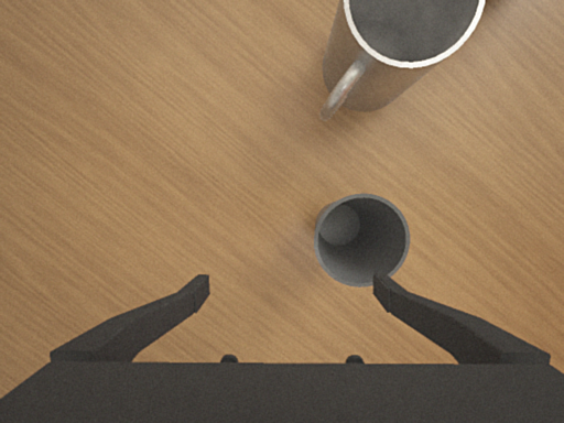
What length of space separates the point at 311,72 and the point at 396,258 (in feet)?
0.643

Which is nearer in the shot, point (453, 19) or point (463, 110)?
point (453, 19)

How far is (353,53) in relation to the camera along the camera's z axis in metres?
0.161

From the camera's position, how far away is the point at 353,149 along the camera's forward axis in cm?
24.2

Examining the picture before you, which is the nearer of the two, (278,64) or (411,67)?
(411,67)

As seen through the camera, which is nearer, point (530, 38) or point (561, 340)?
point (530, 38)

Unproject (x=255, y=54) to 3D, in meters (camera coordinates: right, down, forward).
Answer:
(-0.027, -0.160, 0.234)

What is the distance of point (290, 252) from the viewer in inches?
10.04

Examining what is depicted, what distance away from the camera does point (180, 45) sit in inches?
9.25

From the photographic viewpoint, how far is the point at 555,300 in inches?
10.01

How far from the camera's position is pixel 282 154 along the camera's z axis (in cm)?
24.4

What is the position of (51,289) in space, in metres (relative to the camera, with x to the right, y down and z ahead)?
(-0.266, 0.090, 0.266)

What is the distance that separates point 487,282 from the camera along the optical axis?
0.254 meters

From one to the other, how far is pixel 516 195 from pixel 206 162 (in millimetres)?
330

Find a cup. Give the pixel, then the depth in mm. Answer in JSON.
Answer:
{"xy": [360, 239], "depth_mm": 236}

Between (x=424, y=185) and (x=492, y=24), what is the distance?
16.7cm

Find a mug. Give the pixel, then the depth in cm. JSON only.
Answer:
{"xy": [393, 40], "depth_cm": 22.6}

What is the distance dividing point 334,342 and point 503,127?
29.2 centimetres

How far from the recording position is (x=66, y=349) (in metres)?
0.070
